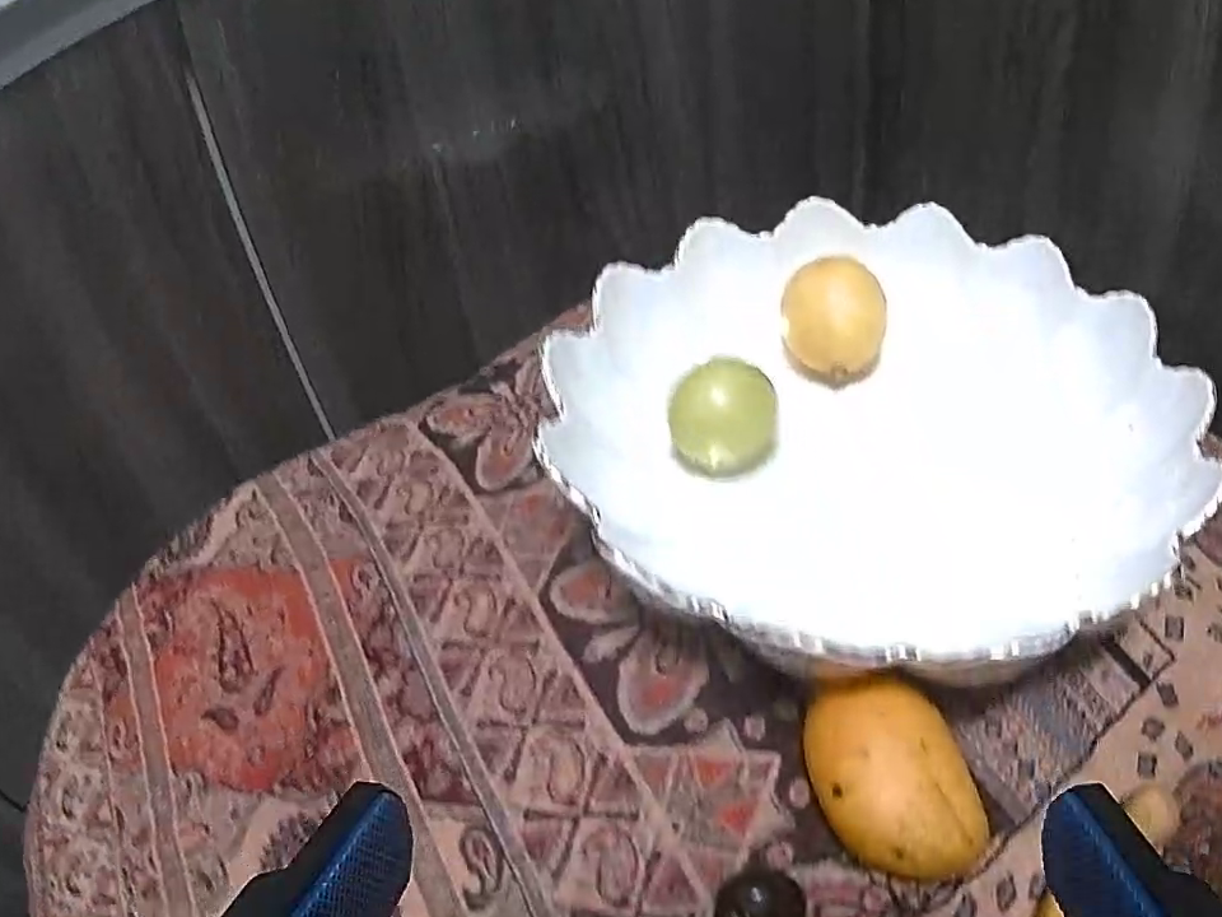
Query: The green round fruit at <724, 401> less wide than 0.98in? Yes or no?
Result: No.
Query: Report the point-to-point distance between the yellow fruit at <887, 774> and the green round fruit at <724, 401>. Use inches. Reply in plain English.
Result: Straight-line distance, the yellow fruit at <887, 774> to the green round fruit at <724, 401>: 6.6in.
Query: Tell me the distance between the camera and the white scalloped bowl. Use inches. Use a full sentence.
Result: The white scalloped bowl lies at roughly 13.1in from the camera.
